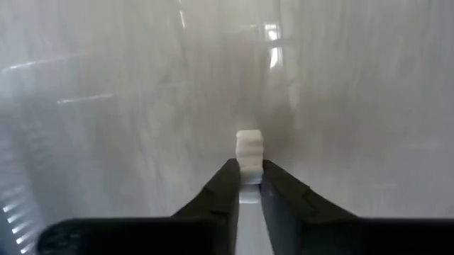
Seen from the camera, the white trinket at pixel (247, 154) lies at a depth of 0.103 m.
